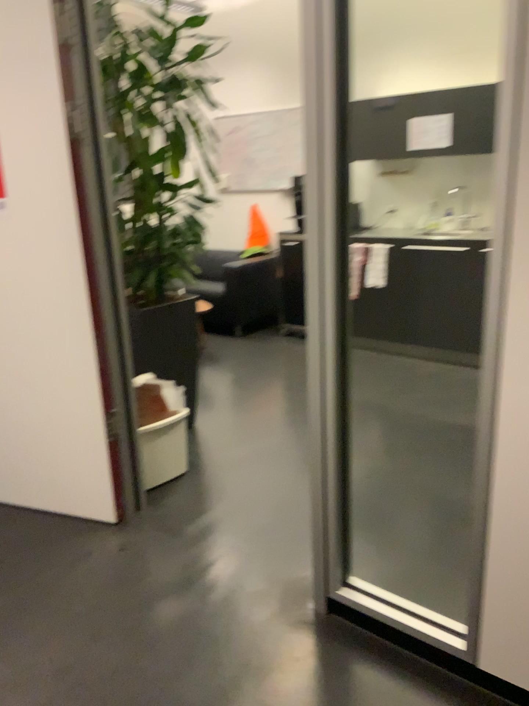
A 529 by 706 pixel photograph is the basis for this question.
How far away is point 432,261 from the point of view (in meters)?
4.14

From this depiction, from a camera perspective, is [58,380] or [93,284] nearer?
[93,284]

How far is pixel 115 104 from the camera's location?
2842mm

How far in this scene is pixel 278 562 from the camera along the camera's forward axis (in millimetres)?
2115

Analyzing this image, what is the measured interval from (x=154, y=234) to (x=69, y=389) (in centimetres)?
101

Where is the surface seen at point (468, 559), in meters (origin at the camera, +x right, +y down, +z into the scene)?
(0.71, 0.74, 2.03)

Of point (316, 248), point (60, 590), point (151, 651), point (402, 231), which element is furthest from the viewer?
point (402, 231)

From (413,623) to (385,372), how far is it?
245cm

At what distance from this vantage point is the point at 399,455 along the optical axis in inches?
114

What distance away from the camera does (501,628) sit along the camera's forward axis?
149cm

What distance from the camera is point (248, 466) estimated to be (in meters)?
2.88

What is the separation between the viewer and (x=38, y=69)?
6.52ft

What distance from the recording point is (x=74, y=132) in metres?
2.05

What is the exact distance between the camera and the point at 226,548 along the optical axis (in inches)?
87.3

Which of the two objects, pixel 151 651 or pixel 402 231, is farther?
pixel 402 231

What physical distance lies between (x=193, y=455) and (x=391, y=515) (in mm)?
1074

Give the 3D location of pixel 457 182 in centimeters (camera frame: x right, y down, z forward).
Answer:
(148, -125, 451)

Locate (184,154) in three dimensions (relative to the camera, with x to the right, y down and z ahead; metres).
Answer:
(-0.40, -0.96, 2.96)

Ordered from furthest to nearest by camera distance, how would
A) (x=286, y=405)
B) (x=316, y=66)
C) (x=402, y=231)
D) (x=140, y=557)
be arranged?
(x=402, y=231), (x=286, y=405), (x=140, y=557), (x=316, y=66)

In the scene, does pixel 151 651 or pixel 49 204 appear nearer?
pixel 151 651

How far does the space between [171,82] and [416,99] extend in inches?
79.3

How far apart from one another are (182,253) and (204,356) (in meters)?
1.60

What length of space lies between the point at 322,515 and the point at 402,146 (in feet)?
11.1
